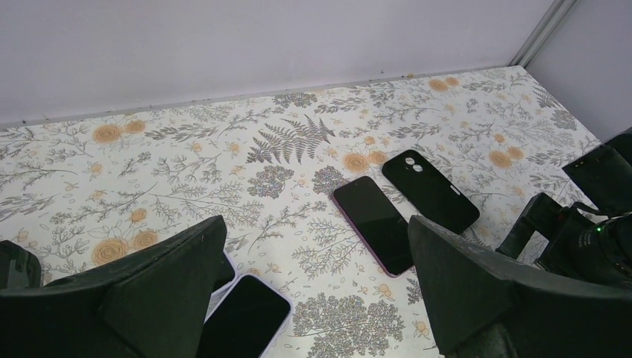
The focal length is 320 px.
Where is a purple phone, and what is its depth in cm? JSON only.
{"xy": [375, 224], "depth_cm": 44.3}
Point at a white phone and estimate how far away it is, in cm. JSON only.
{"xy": [250, 321], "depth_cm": 35.1}
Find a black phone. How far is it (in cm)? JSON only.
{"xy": [430, 190], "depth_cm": 49.3}
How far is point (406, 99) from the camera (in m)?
0.622
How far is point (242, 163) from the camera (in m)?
0.487
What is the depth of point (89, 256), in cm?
38.0
